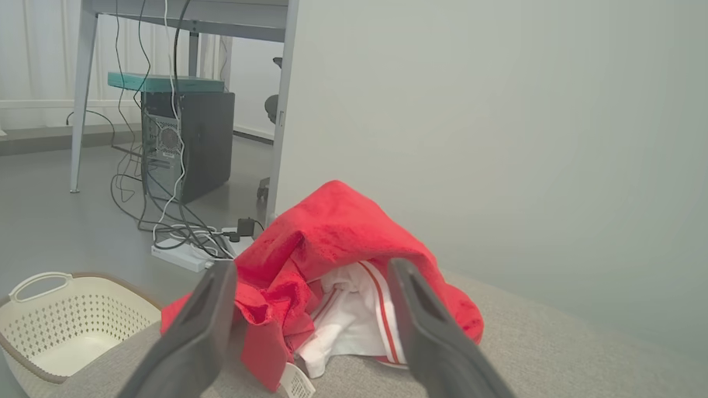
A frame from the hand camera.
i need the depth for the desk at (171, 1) The desk at (171, 1) sits about 106.1 cm away.
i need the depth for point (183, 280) Point (183, 280) sits about 106.5 cm away.
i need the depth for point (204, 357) Point (204, 357) sits about 7.4 cm away.
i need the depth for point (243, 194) Point (243, 194) sits about 190.6 cm away.
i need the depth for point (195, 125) Point (195, 125) sits about 159.0 cm away.
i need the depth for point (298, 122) Point (298, 122) sits about 91.8 cm away.
